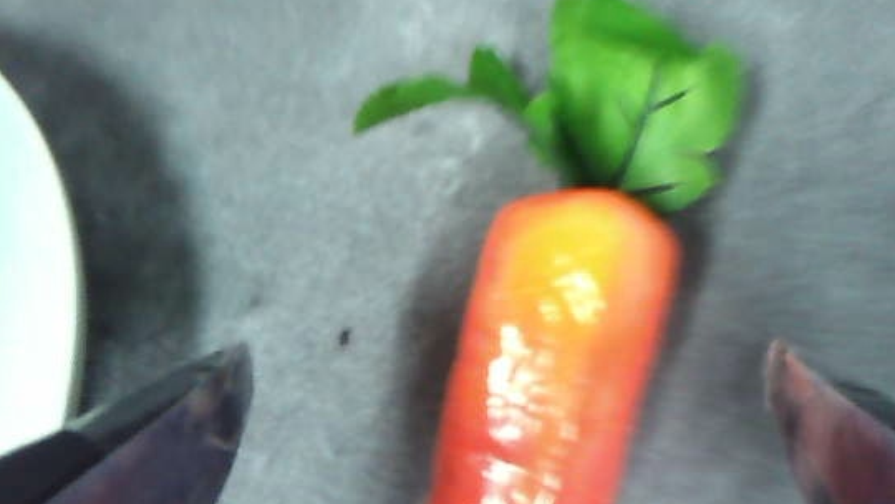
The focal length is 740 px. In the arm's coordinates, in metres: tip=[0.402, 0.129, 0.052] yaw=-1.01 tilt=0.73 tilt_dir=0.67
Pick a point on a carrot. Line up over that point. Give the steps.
Carrot: pixel (554, 385)
Where the gripper would land: (515, 363)
Gap right in the image ≈ 0.007 m
Gap up in the image ≈ -0.003 m
Image right, in the arm's axes = (cos(yaw), sin(yaw)) = (cos(-1.01), sin(-1.01)) = (0.532, -0.847)
Image up, in the arm's axes = (-sin(yaw), cos(yaw)) = (0.847, 0.532)
Move = gap right × image right + gap up × image up = 0.007 × (0.532, -0.847) + (-0.003) × (0.847, 0.532) = (0.001, -0.008) m
Target = tip + move = (0.402, 0.129) + (0.001, -0.008) = (0.403, 0.121) m
Distance to move = √(0.001² + (-0.008)²) = 0.008 m
Lined up before the move (within 0.02 m)? 0.008 < 0.02, so yes
